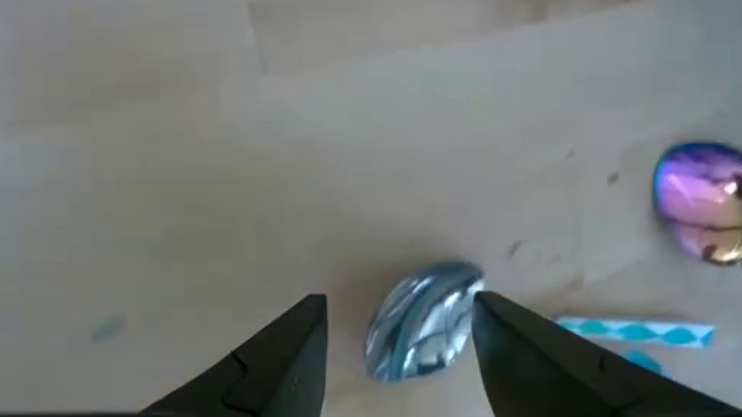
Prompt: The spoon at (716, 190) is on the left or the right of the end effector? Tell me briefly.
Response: Right for the spoon at (716, 190).

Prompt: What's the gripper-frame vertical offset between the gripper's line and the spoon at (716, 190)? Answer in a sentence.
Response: That's 0.9 centimeters up, gripper frame.

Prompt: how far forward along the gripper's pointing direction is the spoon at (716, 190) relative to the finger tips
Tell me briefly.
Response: 7.0 centimeters ahead.

